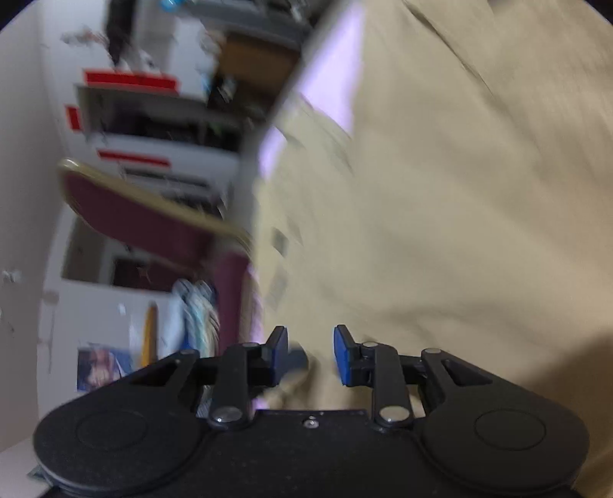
Comparing the surface at x=197, y=80 and the surface at x=322, y=239, the smaller distance from the camera belongs to the surface at x=322, y=239.
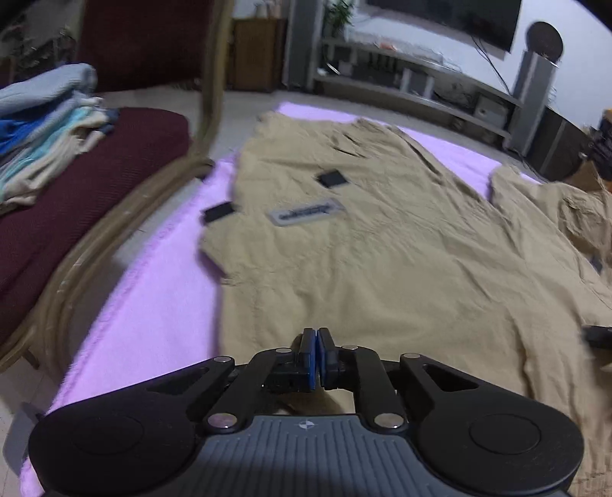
Comparing the low TV shelf near x=420, y=84 and the pink blanket near x=152, y=306, the smaller distance from the camera belongs to the pink blanket.
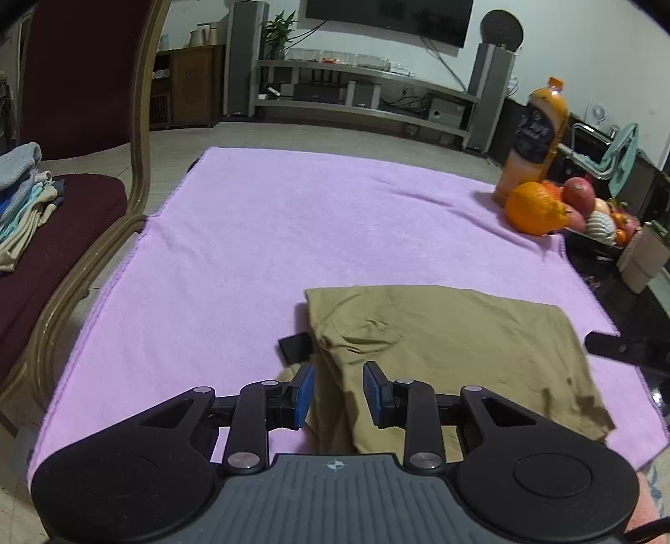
Comparing the juice bottle near x=534, y=138 and the pink towel near x=272, y=234, the smaller distance from the camera belongs to the pink towel.
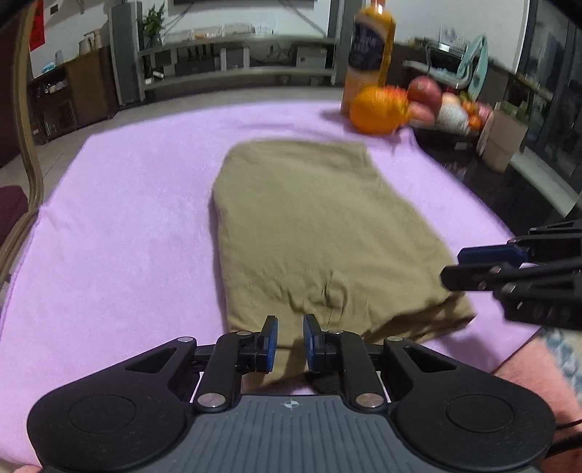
Comparing the juice bottle near x=369, y=47 and the surface at x=448, y=218, the smaller distance from the camera belongs to the surface at x=448, y=218.
